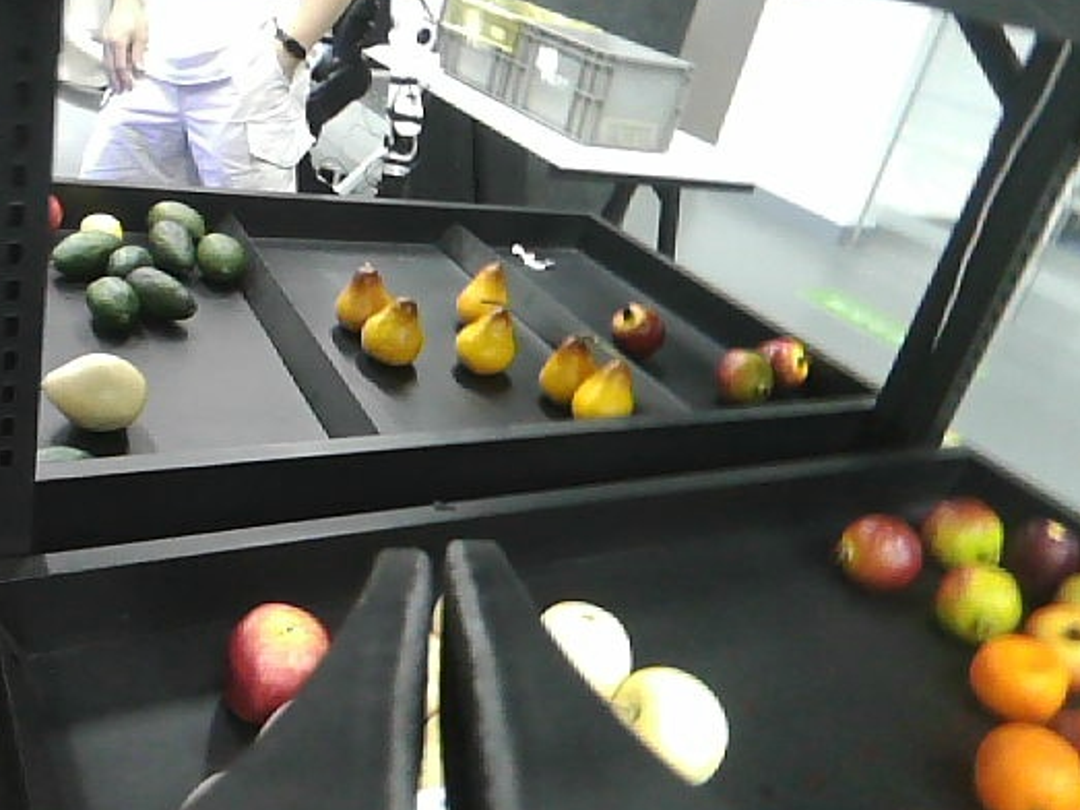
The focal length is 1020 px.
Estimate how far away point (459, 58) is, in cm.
286.9
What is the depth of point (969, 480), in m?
1.245
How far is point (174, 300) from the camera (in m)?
1.224
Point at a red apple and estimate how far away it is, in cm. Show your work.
Position in the image: (639, 329)
Opposite edges: (619, 310), (657, 348)
Size in pixels = √((657 − 619)² + (348 − 310)²) = 54 px
Real size ≈ 7.5 cm
Distance = focal length × real size / size in pixels = 1020 × 7.5 / 54 = 141.7 cm
